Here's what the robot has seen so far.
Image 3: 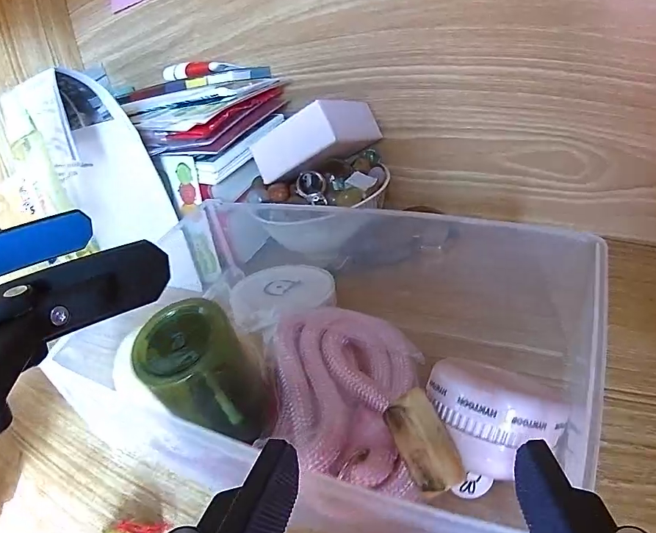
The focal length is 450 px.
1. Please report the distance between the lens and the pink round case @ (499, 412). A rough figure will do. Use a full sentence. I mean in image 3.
From where the picture was taken, the pink round case @ (499, 412) is about 6in away.
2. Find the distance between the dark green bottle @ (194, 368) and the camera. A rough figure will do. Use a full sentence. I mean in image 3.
The estimated depth of the dark green bottle @ (194, 368) from the camera is 6in.
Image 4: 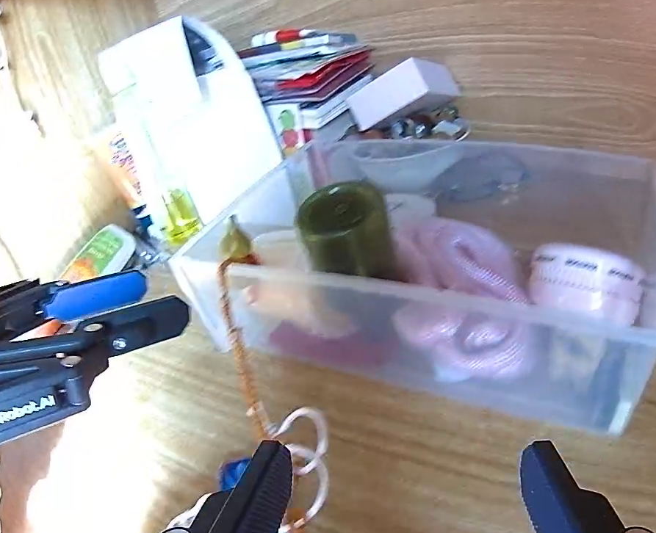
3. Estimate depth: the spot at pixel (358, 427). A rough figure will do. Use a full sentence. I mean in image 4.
Seen from the camera, the spot at pixel (358, 427) lies at a depth of 9in.
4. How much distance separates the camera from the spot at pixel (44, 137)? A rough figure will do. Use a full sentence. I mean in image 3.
The camera sees the spot at pixel (44, 137) at a depth of 13in.
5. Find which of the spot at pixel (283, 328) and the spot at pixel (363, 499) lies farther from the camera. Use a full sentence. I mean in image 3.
Between the spot at pixel (283, 328) and the spot at pixel (363, 499), the more distant from the lens is the spot at pixel (283, 328).
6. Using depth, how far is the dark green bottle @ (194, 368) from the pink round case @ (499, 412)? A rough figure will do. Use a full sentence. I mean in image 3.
The straight-line distance between the dark green bottle @ (194, 368) and the pink round case @ (499, 412) is 4in.
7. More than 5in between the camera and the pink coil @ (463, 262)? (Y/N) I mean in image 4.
Y.
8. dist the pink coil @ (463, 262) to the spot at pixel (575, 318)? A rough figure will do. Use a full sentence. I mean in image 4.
From the pink coil @ (463, 262) to the spot at pixel (575, 318) it is 4in.
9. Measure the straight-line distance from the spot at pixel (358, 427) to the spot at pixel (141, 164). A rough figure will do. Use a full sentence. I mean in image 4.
The actual distance between the spot at pixel (358, 427) and the spot at pixel (141, 164) is close to 13in.
